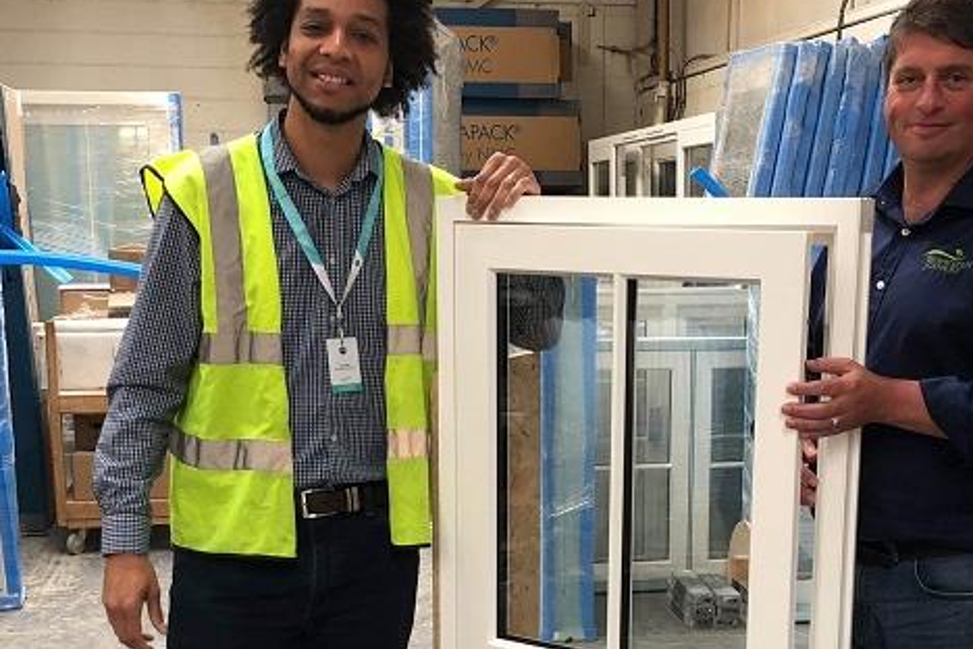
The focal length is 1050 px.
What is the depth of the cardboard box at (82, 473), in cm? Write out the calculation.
Edges: (79, 451), (81, 500)
Physical span ≈ 17.8 cm
Span in the image = sqrt((81 - 79)^2 + (500 - 451)^2) = 49 px
Depth = focal length * physical span / span in the image = 1050 * 17.8 / 49 = 381.4 cm
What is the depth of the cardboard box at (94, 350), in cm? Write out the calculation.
Edges: (53, 322), (127, 322)
Physical span ≈ 26.8 cm
Span in the image = 127 - 53 = 74 px
Depth = focal length * physical span / span in the image = 1050 * 26.8 / 74 = 380.3 cm
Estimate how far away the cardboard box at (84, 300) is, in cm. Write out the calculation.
Edges: (59, 299), (109, 299)
Physical span ≈ 19.6 cm
Span in the image = 109 - 59 = 50 px
Depth = focal length * physical span / span in the image = 1050 * 19.6 / 50 = 411.6 cm
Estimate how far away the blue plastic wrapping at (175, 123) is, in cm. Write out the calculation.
Edges: (174, 92), (176, 148)
Physical span ≈ 24.0 cm
Span in the image = sqrt((176 - 174)^2 + (148 - 92)^2) = 56 px
Depth = focal length * physical span / span in the image = 1050 * 24.0 / 56 = 450.0 cm
